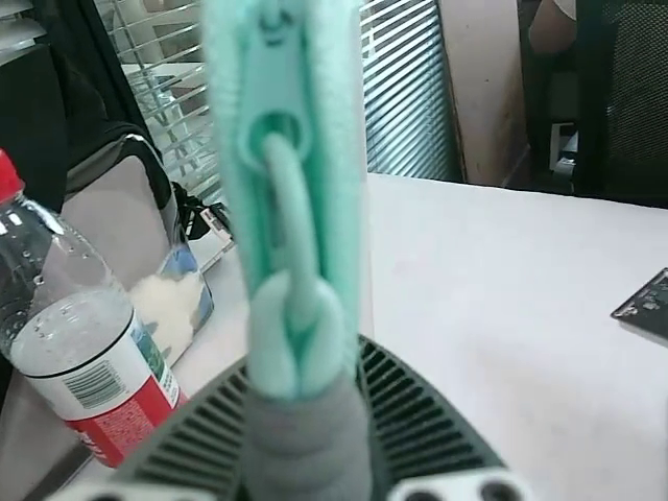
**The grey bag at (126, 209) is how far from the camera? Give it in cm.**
It's 31.1 centimeters away.

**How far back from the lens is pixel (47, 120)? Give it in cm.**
Depth: 26.3 centimeters.

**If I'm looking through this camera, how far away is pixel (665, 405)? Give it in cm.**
It's about 29.5 centimeters away.

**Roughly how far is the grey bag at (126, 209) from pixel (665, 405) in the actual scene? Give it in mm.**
~367 millimeters

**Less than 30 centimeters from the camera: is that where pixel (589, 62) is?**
No.

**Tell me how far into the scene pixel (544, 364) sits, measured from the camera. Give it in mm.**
It's roughly 335 millimeters from the lens.

